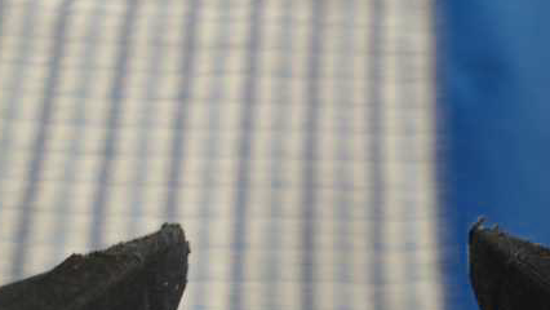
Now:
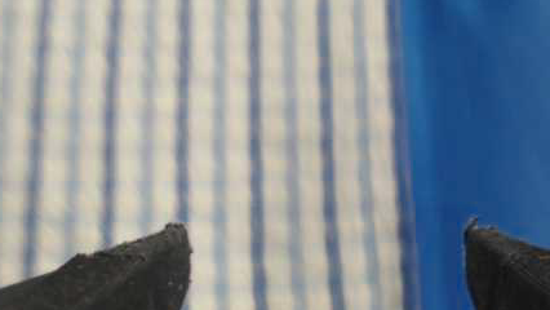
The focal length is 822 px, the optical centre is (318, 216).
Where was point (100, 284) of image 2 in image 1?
on the gripper
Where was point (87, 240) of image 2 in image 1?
hidden
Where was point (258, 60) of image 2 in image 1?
[280, 110]
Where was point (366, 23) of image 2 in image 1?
[381, 86]
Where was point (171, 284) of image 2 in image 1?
on the gripper
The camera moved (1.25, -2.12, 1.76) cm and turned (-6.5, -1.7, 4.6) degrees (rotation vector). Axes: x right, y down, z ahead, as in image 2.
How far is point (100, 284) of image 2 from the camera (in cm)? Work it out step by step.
In image 1: it moves with the camera, so can't triangulate
Estimated depth ≈ 12.3 cm
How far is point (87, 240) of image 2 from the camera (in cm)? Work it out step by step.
In image 1: hidden, so can't triangulate
Estimated depth ≈ 29.6 cm
